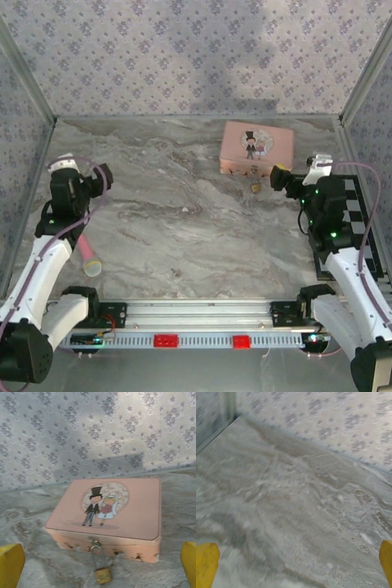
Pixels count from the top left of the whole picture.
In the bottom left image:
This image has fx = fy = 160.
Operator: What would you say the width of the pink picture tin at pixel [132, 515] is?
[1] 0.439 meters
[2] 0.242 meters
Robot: [2] 0.242 meters
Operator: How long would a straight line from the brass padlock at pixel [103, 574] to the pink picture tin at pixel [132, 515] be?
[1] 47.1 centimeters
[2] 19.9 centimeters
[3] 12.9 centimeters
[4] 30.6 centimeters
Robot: [3] 12.9 centimeters
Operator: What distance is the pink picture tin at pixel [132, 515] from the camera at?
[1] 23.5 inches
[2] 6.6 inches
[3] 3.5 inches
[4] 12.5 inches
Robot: [4] 12.5 inches
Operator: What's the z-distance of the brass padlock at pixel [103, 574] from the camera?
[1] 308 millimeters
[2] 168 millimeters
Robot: [1] 308 millimeters
